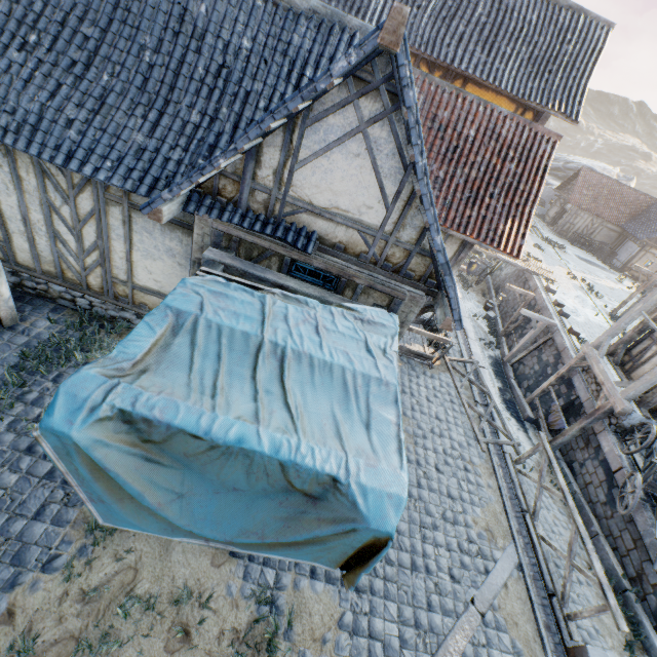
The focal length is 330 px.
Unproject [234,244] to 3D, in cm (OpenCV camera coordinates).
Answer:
(-155, -138, 543)

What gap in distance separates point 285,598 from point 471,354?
8957 millimetres

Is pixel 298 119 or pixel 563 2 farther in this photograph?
pixel 563 2

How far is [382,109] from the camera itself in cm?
429

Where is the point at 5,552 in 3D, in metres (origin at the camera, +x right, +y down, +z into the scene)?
(-4.10, 2.85, 4.17)

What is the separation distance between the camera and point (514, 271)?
23266 mm

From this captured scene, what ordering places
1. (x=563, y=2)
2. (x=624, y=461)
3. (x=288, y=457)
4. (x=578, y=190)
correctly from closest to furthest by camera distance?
(x=288, y=457) → (x=624, y=461) → (x=563, y=2) → (x=578, y=190)

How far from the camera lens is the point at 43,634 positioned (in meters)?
3.80

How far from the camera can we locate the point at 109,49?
5.20 meters

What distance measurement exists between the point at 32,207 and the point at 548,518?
580 inches

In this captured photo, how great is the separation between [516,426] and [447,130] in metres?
11.3

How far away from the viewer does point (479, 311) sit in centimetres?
2189

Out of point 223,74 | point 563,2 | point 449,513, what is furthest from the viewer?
point 563,2

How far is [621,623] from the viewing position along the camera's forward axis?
16.3ft

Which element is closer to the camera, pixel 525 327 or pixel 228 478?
pixel 228 478

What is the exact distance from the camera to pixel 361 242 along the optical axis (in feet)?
17.8

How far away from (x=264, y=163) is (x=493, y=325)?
762 inches

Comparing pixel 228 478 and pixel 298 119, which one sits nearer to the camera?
pixel 228 478

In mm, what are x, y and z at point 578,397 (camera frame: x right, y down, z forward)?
(9672, 2681, 12711)

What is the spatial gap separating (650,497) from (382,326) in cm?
987

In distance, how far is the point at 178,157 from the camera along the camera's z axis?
17.3 ft

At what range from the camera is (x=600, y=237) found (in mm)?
32781

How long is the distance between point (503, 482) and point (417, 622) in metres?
3.84
